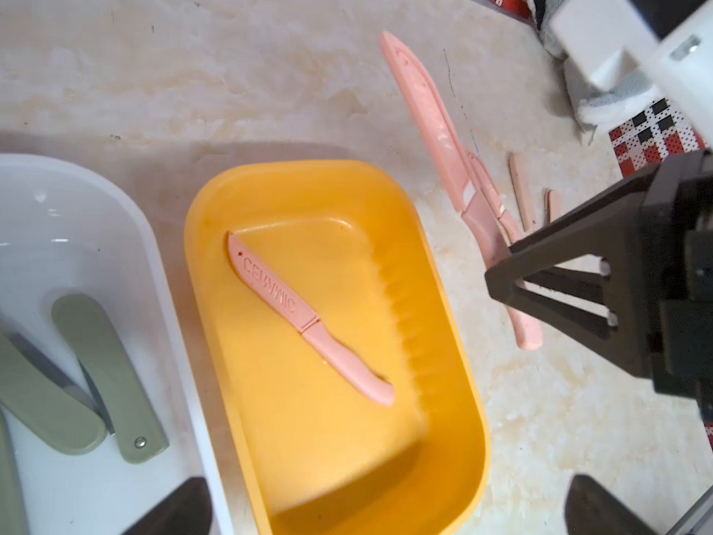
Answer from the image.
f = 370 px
In this image, how far are the gripper's fingertips from the salmon-pink fruit knife at x=258, y=277? I need it in cm. No need to be exact.
Answer:
21
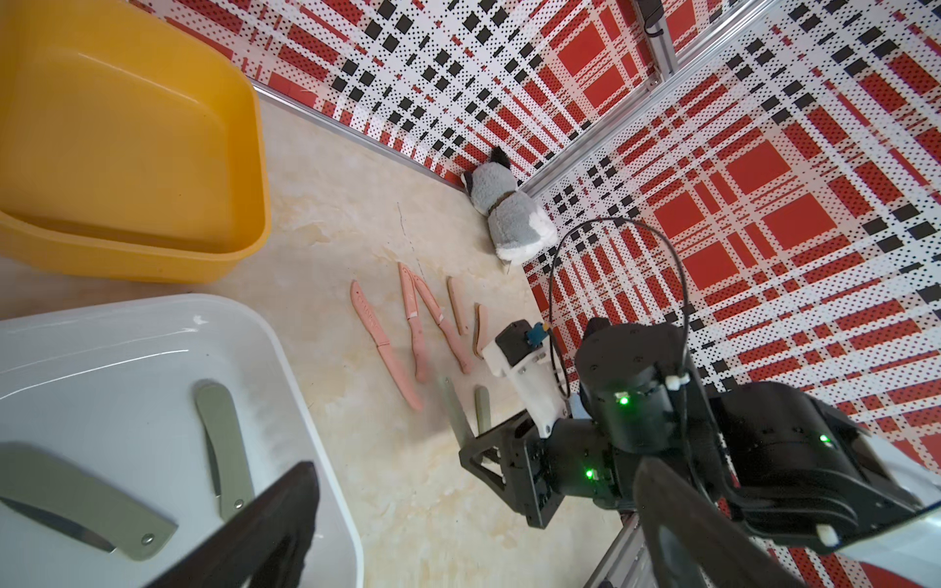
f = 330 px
In this image, how far are the gripper's fingertips from the yellow storage box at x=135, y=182? I need it in cm. No need to be exact.
Answer:
39
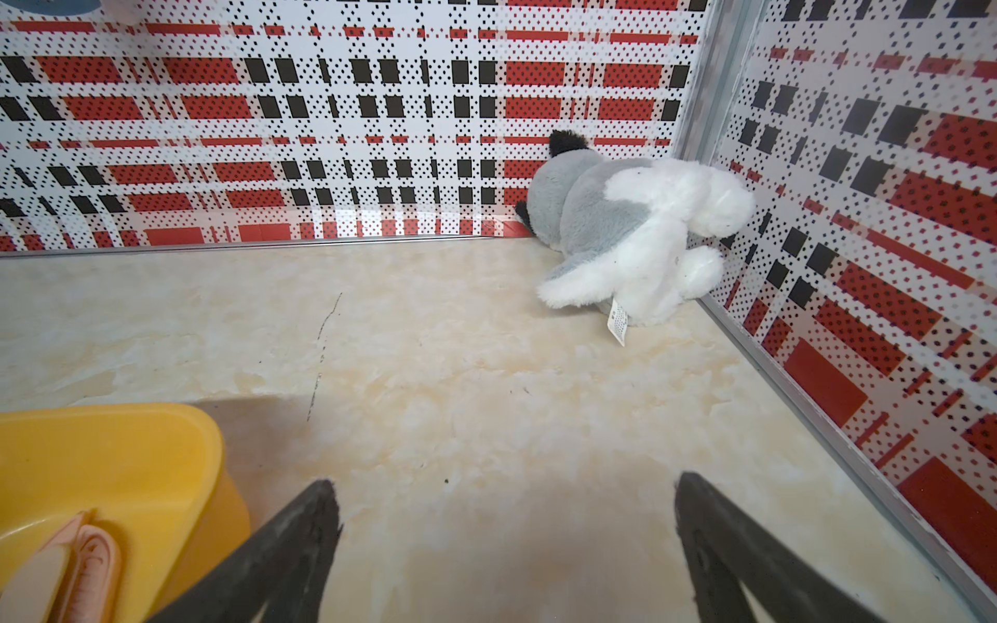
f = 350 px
In this image, how far are the gripper's fingertips from the grey-and-white plush dog? I need it in cm. No need to be exact.
Answer:
23
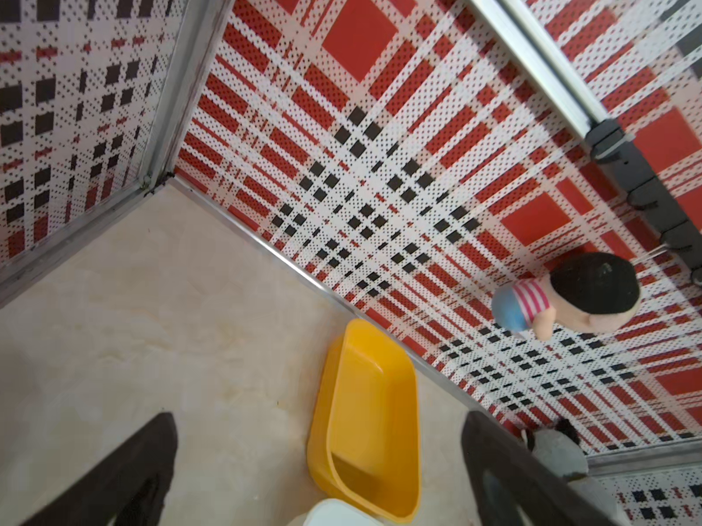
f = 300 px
In this image, how far are the gripper's fingertips from the yellow storage box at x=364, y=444? I need it in cm. No need to be exact.
Answer:
43
